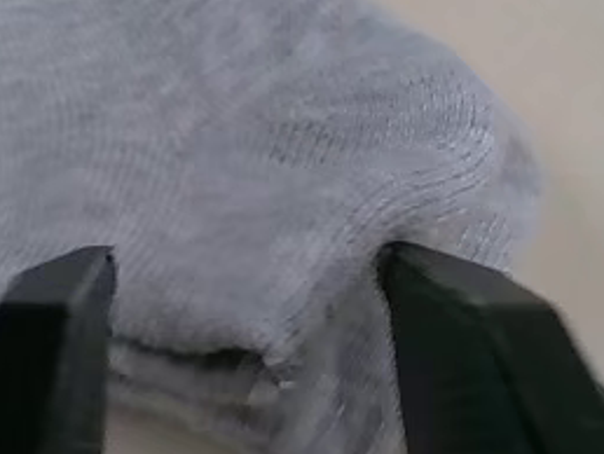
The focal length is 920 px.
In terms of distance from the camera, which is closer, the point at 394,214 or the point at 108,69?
the point at 394,214

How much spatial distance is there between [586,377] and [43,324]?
42mm

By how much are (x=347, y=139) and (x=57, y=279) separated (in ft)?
0.131

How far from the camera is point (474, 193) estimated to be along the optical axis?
0.330 ft

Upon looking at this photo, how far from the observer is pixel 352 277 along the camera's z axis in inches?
3.73

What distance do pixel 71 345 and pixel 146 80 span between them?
0.065 m

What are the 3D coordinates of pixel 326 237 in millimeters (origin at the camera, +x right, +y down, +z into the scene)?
(2, 1, 95)

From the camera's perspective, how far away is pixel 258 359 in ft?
0.324

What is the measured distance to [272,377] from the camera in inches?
3.93

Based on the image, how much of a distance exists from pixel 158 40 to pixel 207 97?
0.053 ft

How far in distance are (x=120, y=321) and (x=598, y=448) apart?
57mm

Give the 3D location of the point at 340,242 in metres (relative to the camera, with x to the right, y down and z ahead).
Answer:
(0.004, 0.002, 0.095)

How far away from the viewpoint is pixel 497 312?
0.075m

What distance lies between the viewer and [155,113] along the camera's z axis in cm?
12.4

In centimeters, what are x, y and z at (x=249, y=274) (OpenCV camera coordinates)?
(-0.6, 0.5, 9.7)

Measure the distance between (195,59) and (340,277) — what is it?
47mm

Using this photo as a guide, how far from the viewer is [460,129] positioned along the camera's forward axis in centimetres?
10.2

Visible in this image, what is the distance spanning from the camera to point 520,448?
65 mm

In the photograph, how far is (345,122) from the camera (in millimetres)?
107
